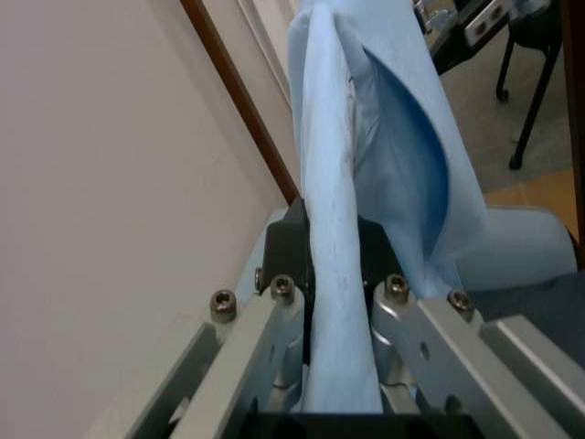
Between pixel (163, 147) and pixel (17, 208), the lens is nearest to pixel (17, 208).
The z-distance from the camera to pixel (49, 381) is 420 mm.
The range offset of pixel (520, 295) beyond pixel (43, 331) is 201 mm.
